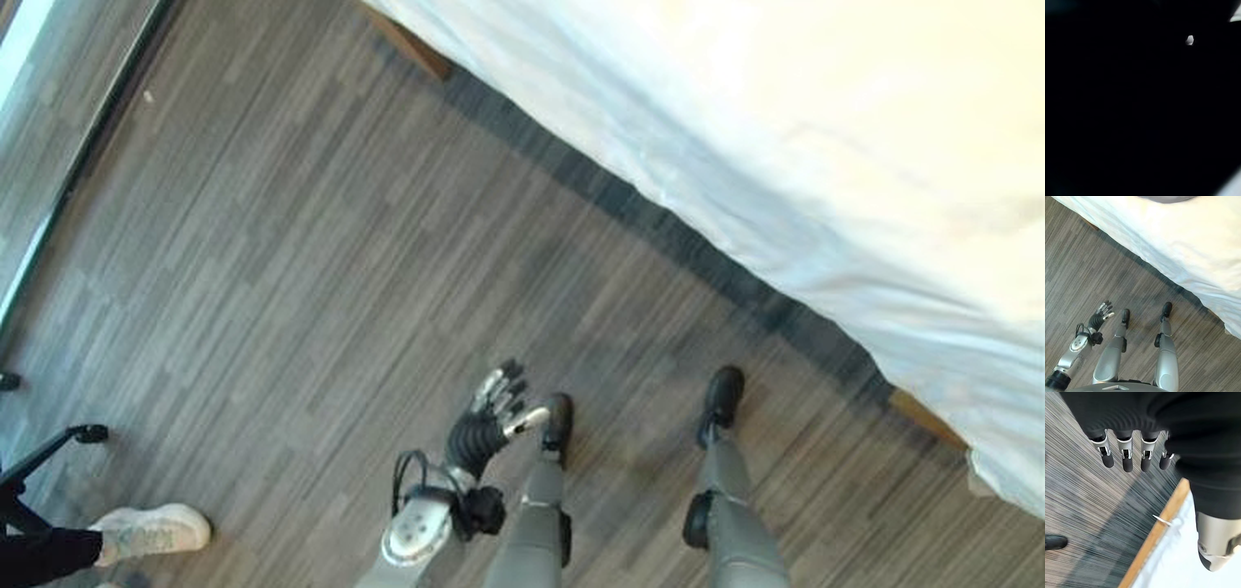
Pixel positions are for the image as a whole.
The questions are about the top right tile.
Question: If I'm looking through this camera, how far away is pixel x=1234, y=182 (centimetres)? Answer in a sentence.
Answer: It's roughly 22.0 centimeters from the lens.

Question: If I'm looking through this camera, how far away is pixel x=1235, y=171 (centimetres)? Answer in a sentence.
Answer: It's roughly 11.9 centimeters from the lens.

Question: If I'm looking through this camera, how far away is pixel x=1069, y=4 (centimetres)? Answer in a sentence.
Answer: It's roughly 18.6 centimeters from the lens.

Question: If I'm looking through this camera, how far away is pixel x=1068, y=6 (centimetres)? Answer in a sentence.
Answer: It's roughly 18.6 centimeters from the lens.

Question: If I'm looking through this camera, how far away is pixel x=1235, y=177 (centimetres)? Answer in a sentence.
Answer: It's roughly 22.1 centimeters from the lens.

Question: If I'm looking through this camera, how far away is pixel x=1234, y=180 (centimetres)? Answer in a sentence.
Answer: It's roughly 22.1 centimeters from the lens.

